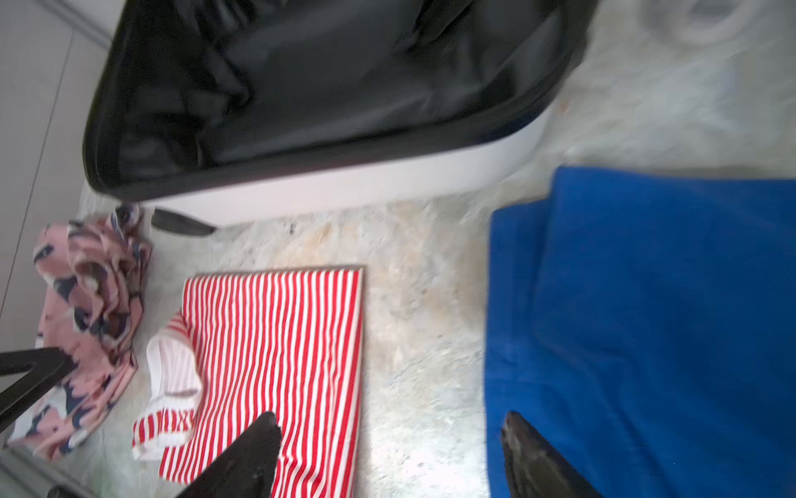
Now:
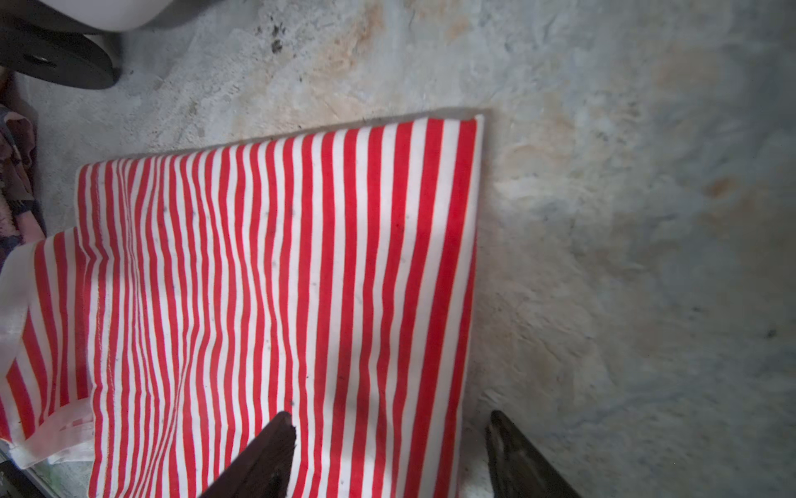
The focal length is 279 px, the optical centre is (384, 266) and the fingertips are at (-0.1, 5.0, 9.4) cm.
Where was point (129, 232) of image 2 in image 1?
[212, 311]
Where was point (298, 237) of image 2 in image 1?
[297, 313]
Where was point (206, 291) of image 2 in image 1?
[247, 337]
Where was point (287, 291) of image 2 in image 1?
[291, 337]
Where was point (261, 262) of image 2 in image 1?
[280, 324]
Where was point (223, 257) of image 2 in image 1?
[258, 320]
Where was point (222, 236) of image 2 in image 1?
[259, 310]
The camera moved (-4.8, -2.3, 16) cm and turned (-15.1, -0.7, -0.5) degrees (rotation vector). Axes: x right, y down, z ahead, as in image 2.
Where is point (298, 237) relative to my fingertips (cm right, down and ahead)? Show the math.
Same point in image 1: (297, 313)
Lens distortion: small
Corrected for the turn = (297, 313) rotated by (15.1, 0.7, 0.5) degrees = (301, 238)
Shift in x = 301 - 298 = 3 px, too small to triangulate
Estimated depth ≈ 11.8 cm
Right of the camera = (x - centre x) · depth / focal length = (298 - 384) · 11.8 / 279 = -3.6 cm
Down from the camera = (y - centre y) · depth / focal length = (237 - 266) · 11.8 / 279 = -1.2 cm
From the fingertips = (right, down, depth) - fingertips = (-3.6, -1.2, 11.8) - (-0.1, 5.0, 9.4) = (-3.5, -6.2, 2.4) cm
Between the fingers? no
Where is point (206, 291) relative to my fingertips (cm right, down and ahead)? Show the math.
Same point in image 1: (247, 337)
Lens distortion: small
Corrected for the turn = (247, 337) rotated by (15.1, 0.7, 0.5) degrees = (255, 261)
Shift in x = 255 - 206 = 49 px
Pixels from centre = 255 - 384 = -129 px
Depth = (focal length · move right - pixels from centre · move ahead) / shift = (279 · (-4.8) - (-129) · 16) / 49 = (-1339.2 - (-2064)) / 49 = 724.8 / 49 = 14.8 cm
Right of the camera = (x - centre x) · depth / focal length = (206 - 384) · 14.8 / 279 = -9.4 cm
Down from the camera = (y - centre y) · depth / focal length = (291 - 266) · 14.8 / 279 = 1.3 cm
From the fingertips = (right, down, depth) - fingertips = (-9.4, 1.3, 14.8) - (-0.1, 5.0, 9.4) = (-9.3, -3.7, 5.4) cm
Between the fingers? no
